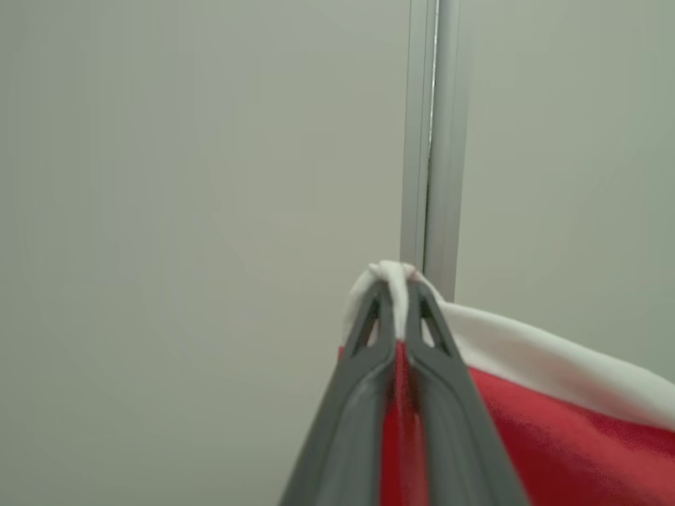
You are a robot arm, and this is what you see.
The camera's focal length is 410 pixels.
Operator: Which is farther out, point (481, 64) or point (537, 300)?
Robot: Point (537, 300)
Operator: Report the depth value at point (587, 33).
Robot: 45.7 cm
Operator: For this image, determine the depth of point (416, 202).
Robot: 46.2 cm
Operator: how far is it point (537, 300) to point (302, 167)
Robot: 34.9 cm
Operator: How far is point (580, 37) from me, looking through this camera?
Robot: 45.6 cm
Operator: Any idea how far point (481, 64) is from point (455, 67)?
Robot: 3.3 cm
Operator: Is point (455, 67) less than 30 cm away from where the picture was taken?
Robot: No
